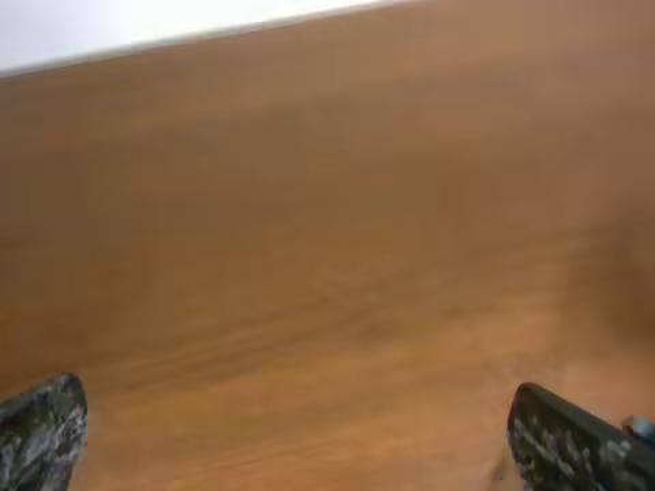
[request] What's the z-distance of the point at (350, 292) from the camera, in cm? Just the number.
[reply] 35.7
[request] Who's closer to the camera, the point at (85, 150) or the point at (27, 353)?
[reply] point at (27, 353)
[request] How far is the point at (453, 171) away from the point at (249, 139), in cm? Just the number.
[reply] 20.2
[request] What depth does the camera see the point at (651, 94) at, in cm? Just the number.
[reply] 46.7
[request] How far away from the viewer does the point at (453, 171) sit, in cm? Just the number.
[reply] 41.9
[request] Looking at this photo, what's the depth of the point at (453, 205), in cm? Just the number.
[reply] 40.0
